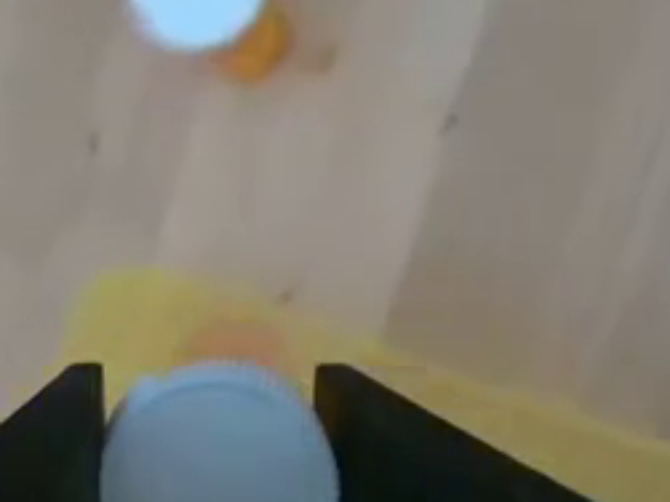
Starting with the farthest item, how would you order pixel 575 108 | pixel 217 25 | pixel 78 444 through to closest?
pixel 575 108, pixel 217 25, pixel 78 444

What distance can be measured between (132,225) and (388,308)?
0.10 metres

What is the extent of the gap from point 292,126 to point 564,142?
9.5 cm

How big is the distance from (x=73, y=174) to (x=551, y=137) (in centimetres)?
18.1

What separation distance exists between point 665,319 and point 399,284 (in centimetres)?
8.7

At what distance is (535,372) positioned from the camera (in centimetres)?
32.5

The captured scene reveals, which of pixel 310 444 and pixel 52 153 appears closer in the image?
pixel 310 444

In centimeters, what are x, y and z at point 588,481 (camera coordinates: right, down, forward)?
(8.4, 7.9, 32.2)

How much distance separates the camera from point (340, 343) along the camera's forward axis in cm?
33.1

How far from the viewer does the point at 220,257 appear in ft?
1.11

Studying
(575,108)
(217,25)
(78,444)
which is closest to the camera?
(78,444)

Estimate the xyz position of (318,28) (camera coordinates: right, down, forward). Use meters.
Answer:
(-0.007, -0.085, 0.336)

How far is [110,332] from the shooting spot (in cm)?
34.2

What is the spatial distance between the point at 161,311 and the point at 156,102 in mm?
84

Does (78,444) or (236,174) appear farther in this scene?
(236,174)

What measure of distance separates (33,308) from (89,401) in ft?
0.90

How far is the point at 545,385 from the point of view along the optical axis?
32.4cm

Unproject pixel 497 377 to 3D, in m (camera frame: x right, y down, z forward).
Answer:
(0.055, 0.045, 0.326)

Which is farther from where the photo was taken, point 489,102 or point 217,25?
point 489,102

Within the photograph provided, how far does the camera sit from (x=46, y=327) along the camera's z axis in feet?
1.13

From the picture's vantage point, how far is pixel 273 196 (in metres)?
0.34

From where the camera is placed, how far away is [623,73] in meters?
0.33

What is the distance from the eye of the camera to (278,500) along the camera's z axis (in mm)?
93
